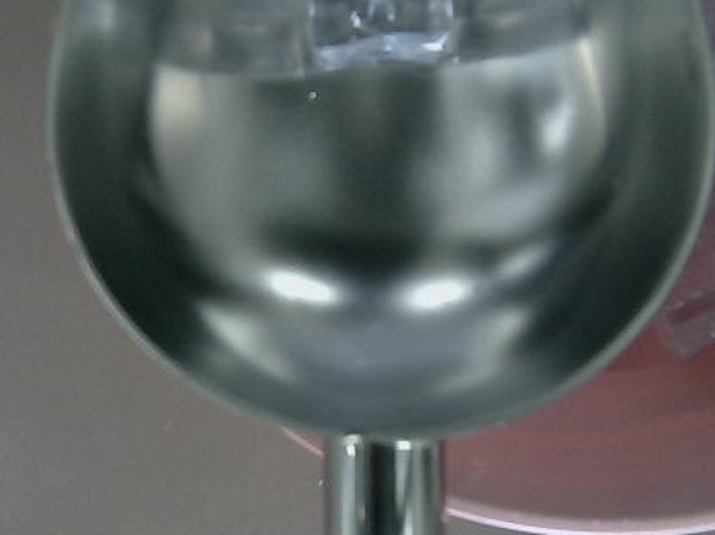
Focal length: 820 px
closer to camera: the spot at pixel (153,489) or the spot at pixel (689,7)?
Going with the spot at pixel (689,7).
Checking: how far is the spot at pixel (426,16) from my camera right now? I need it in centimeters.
That's 14.3 centimetres.
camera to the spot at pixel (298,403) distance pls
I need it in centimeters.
That's 12.7 centimetres.
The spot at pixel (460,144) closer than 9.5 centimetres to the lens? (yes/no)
no
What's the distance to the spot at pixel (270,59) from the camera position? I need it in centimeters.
Roughly 14.2 centimetres from the viewpoint.
